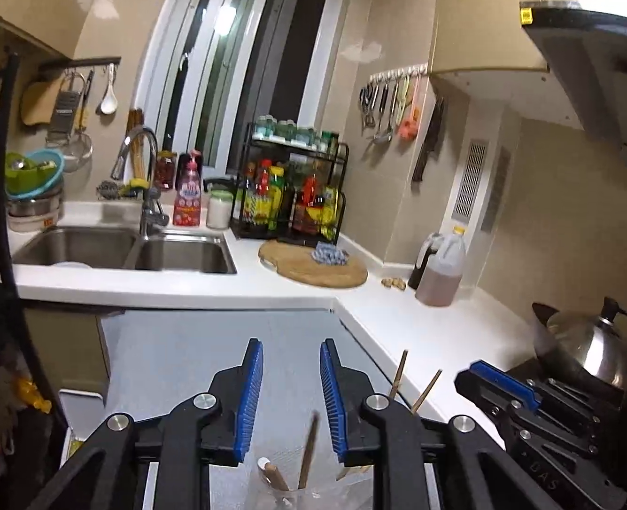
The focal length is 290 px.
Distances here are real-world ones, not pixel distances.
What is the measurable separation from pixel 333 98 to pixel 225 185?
597mm

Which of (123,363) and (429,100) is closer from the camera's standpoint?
(123,363)

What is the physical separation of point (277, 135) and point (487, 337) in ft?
3.109

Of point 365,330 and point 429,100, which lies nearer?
point 365,330

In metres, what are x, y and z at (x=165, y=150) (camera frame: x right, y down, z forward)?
(-0.603, -0.446, 1.030)

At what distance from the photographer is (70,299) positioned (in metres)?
0.458

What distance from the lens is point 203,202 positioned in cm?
107.6

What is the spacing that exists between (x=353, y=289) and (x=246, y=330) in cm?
34.2

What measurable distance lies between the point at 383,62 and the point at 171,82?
33.63 inches

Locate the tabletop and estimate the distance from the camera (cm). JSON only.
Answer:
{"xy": [434, 331], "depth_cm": 67.2}

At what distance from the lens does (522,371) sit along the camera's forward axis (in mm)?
539

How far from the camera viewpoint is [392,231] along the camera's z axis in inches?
34.84

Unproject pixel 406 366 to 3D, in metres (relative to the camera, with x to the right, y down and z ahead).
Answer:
(0.183, 0.212, 0.508)

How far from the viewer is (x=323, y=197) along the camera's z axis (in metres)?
1.114

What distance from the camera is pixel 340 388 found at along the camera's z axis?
3.29 inches

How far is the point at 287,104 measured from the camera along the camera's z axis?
1.140 m

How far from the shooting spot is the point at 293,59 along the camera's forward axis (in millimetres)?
1062

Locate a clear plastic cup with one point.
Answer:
[293,509]

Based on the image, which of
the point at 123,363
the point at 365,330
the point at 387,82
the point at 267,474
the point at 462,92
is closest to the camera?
the point at 267,474
